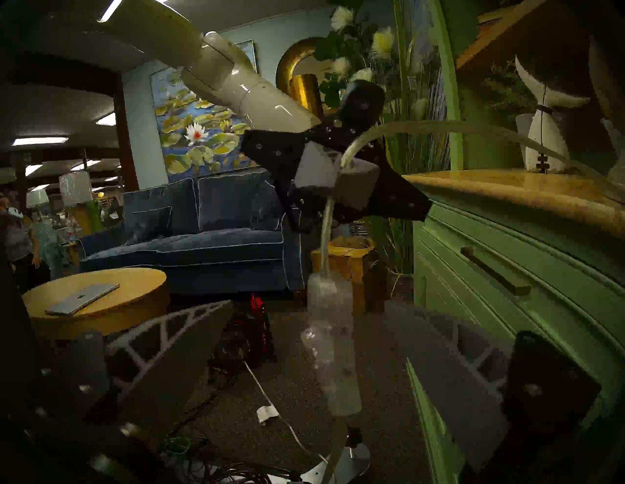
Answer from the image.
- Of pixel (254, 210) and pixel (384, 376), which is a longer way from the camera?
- Pixel (254, 210) is deeper.
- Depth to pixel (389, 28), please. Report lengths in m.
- It's about 0.750 m away.
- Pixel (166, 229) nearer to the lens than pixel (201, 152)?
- Yep.
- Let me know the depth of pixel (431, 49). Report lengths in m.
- About 1.023 m from the camera.
